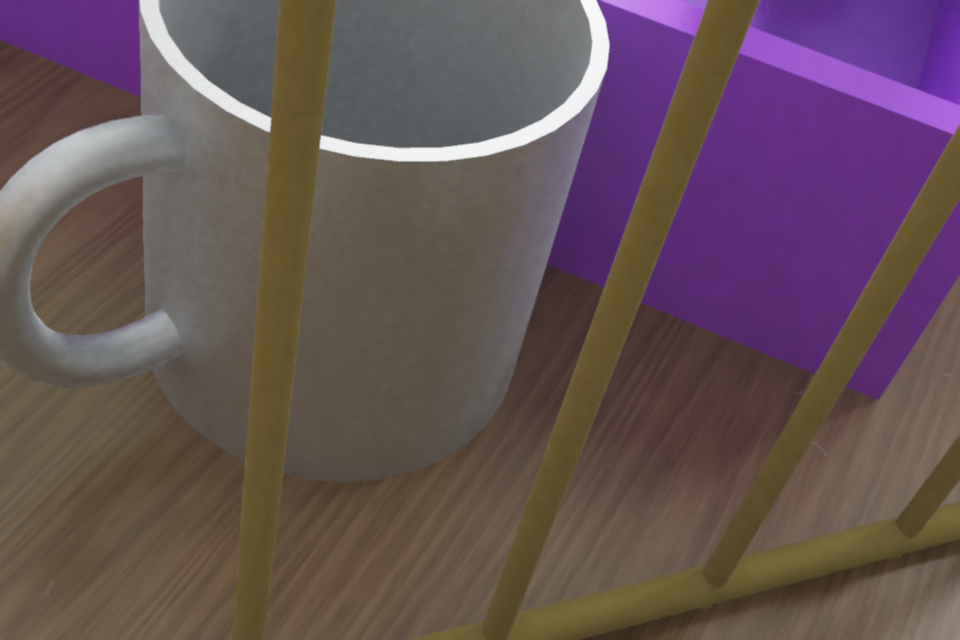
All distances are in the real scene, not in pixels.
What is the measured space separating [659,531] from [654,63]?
9.8 centimetres

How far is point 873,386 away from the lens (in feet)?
1.008

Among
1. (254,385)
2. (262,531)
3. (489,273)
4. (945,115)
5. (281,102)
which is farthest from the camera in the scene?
(945,115)

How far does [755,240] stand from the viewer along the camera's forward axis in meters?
0.292

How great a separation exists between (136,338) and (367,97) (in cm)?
8.0

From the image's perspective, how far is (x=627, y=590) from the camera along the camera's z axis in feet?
0.825

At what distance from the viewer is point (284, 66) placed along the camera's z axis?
0.123 m

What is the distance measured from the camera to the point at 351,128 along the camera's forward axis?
0.984ft

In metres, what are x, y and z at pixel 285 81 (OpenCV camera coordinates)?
(-0.019, -0.023, 0.124)

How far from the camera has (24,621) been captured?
23.5cm

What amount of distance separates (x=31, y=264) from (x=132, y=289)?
0.077m

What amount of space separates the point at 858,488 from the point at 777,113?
0.086 metres

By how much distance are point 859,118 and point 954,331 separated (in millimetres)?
92

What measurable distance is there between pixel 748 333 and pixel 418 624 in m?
0.113

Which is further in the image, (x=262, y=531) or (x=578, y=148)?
(x=578, y=148)

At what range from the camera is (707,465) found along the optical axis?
0.287 m

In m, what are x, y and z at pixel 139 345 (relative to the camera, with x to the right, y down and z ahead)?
(-0.065, 0.005, 0.250)

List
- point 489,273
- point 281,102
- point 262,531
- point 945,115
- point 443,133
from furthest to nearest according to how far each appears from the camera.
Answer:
point 443,133 → point 945,115 → point 489,273 → point 262,531 → point 281,102

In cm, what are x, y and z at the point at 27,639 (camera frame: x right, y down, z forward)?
(-8.1, 5.7, 23.3)

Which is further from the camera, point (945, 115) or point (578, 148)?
point (945, 115)

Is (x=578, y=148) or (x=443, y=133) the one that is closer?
(x=578, y=148)

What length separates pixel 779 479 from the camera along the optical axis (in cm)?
22.9

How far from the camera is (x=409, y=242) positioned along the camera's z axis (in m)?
0.217
